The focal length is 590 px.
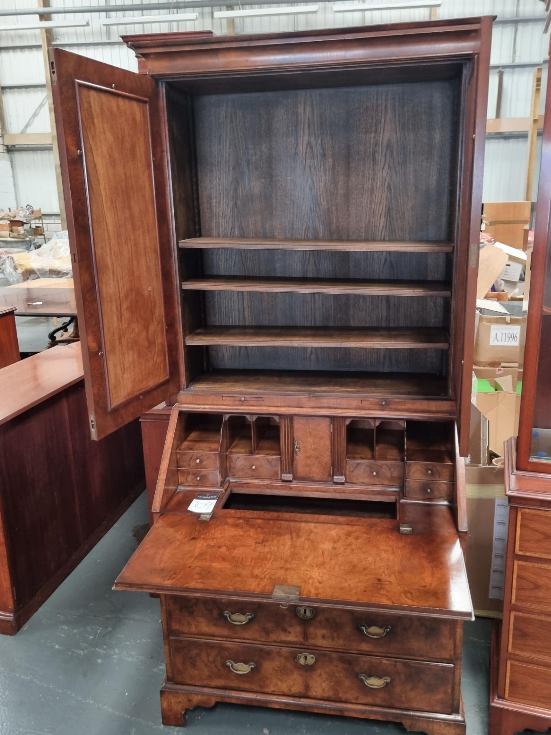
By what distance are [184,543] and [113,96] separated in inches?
48.5

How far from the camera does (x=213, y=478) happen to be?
77.9 inches

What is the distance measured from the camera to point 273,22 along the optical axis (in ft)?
25.7

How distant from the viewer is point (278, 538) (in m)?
1.70

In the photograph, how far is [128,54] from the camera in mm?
8500

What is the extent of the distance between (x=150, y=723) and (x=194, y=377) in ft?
3.63

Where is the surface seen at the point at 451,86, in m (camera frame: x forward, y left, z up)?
(1.85, -0.56, 0.89)

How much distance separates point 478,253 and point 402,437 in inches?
30.2

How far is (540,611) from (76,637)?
1.59m

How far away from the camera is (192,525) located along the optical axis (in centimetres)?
178

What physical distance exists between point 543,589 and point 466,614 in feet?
1.16

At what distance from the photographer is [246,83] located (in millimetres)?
1822

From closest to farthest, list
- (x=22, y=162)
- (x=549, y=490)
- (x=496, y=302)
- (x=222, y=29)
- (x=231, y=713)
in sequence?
1. (x=549, y=490)
2. (x=231, y=713)
3. (x=496, y=302)
4. (x=222, y=29)
5. (x=22, y=162)

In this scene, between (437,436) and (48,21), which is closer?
(437,436)

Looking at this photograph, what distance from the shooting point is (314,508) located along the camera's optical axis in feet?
6.91

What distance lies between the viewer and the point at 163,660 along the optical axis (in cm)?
207

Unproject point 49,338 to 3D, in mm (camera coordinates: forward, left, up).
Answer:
(5097, 1959, 249)

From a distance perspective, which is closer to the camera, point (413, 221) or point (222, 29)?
point (413, 221)

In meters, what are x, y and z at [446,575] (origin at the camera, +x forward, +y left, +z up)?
(1.50, -0.44, -0.53)

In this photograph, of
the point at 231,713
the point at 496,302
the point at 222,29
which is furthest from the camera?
the point at 222,29

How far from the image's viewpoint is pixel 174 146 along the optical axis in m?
1.87

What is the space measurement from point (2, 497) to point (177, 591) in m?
0.95

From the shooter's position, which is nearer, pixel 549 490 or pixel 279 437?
pixel 549 490
